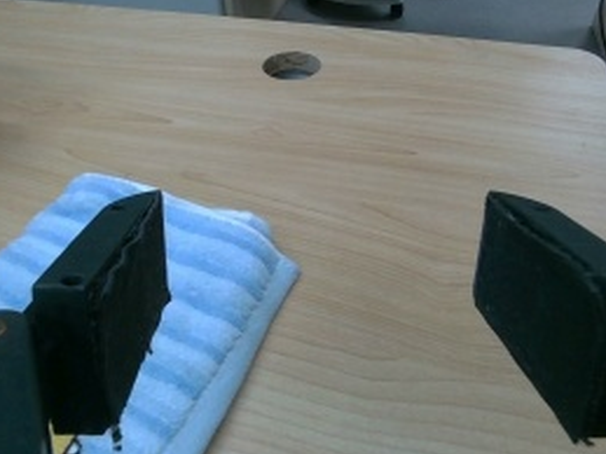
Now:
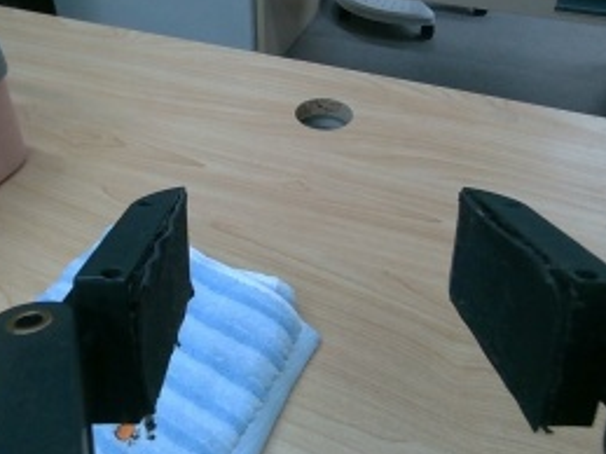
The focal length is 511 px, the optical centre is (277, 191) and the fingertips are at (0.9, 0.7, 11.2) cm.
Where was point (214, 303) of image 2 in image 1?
[185, 241]
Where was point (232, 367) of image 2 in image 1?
[207, 300]
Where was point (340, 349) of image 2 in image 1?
[321, 279]
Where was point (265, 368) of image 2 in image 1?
[242, 298]
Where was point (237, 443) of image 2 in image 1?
[216, 372]
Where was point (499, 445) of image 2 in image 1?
[490, 353]
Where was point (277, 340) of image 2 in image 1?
[253, 270]
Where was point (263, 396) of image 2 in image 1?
[241, 325]
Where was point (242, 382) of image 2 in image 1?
[218, 314]
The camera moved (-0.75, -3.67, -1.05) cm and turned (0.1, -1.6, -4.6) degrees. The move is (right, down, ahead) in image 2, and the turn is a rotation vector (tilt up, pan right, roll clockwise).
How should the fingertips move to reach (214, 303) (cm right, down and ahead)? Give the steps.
In image 1: (185, 241)
Lens distortion: small
Without the rotation = (185, 241) rotated by (-0.1, 1.6, 4.6) degrees = (196, 235)
Parallax in y = 235 - 303 = -68 px
Pixels from centre = 235 - 191 = 44 px
Depth = (focal length × move down - pixels from centre × move ahead) / parallax = (511 × (-3.67) - 44 × (-1.05)) / (-68) = (-1875.37 - (-46.2)) / (-68) = -1829.17 / (-68) = 26.9 cm
Right of the camera = (x - centre x) × depth / focal length = (214 - 277) × 26.9 / 511 = -3.3 cm
Down from the camera = (y - centre y) × depth / focal length = (303 - 191) × 26.9 / 511 = 5.9 cm
From the fingertips = (right, down, depth) - fingertips = (-3.3, 5.9, 26.9) - (0.9, 0.7, 11.2) = (-4.2, 5.2, 15.7) cm
Between the fingers? no
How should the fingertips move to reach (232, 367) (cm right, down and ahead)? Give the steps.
In image 1: (207, 300)
Lens distortion: small
Without the rotation = (207, 300) rotated by (-0.1, 1.6, 4.6) degrees = (213, 295)
Parallax in y = 295 - 367 = -72 px
Pixels from centre = 295 - 191 = 104 px
Depth = (focal length × move down - pixels from centre × move ahead) / parallax = (511 × (-3.67) - 104 × (-1.05)) / (-72) = (-1875.37 - (-109.2)) / (-72) = -1766.17 / (-72) = 24.5 cm
Right of the camera = (x - centre x) × depth / focal length = (232 - 277) × 24.5 / 511 = -2.2 cm
Down from the camera = (y - centre y) × depth / focal length = (367 - 191) × 24.5 / 511 = 8.4 cm
From the fingertips = (right, down, depth) - fingertips = (-2.2, 8.4, 24.5) - (0.9, 0.7, 11.2) = (-3.1, 7.7, 13.3) cm
Between the fingers? no
